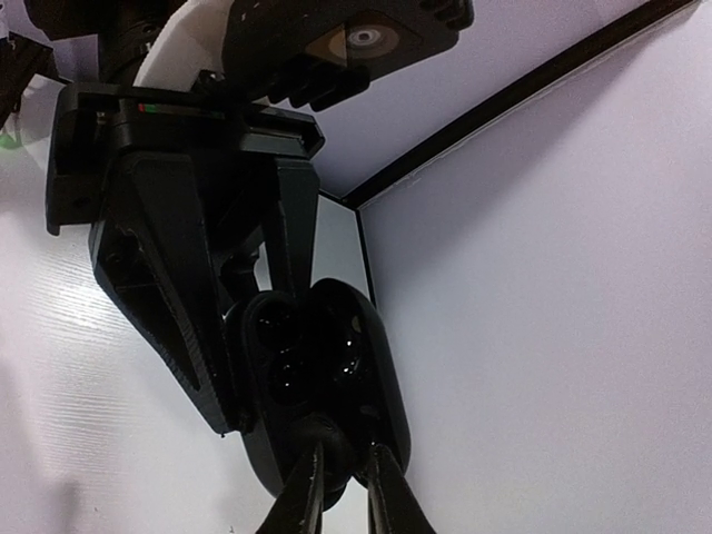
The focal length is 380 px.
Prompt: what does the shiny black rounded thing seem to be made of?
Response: Glossy black plastic

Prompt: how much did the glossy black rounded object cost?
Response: Can't tell its price from the photo.

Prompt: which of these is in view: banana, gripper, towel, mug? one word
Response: Gripper

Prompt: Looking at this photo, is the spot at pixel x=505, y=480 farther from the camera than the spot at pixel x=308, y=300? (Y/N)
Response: Y

